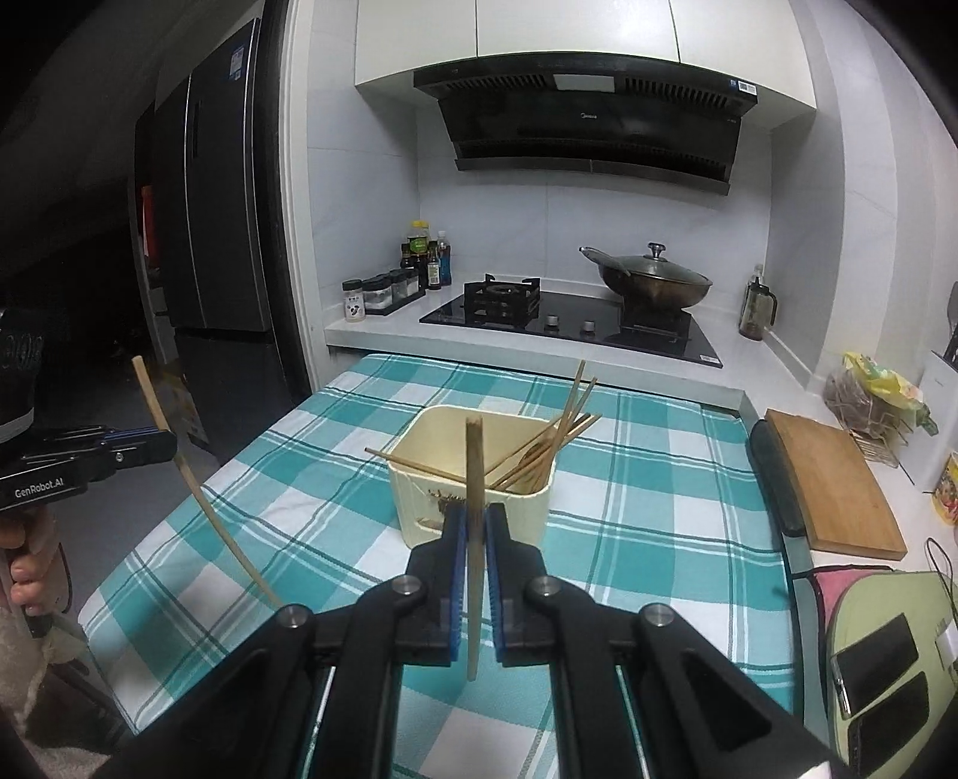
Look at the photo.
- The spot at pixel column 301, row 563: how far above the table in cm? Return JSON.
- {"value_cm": 0.0}
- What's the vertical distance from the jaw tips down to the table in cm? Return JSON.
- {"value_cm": 25.0}
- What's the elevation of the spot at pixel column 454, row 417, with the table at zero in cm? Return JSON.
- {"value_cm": 11.0}
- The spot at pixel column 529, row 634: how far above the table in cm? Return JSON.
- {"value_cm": 27.6}
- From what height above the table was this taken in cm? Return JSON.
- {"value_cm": 35.1}
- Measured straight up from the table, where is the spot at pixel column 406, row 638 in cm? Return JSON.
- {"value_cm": 28.2}
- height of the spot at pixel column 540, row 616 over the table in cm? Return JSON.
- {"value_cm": 27.5}
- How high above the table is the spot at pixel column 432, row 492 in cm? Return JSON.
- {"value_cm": 10.9}
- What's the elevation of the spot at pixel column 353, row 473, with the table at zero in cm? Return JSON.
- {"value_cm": 0.0}
